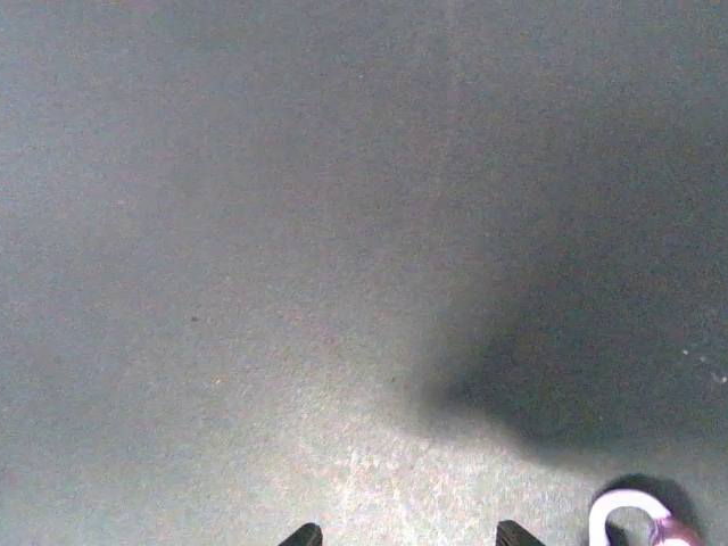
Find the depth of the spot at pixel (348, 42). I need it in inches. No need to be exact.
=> 6 in
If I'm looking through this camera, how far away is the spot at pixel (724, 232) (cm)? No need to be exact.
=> 11 cm
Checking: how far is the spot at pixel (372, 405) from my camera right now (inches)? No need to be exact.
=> 6 in
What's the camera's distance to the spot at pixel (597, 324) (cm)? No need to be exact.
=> 12 cm
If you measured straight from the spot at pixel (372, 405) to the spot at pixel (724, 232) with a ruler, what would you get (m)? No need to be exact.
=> 0.10 m
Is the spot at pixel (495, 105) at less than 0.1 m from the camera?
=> Nope
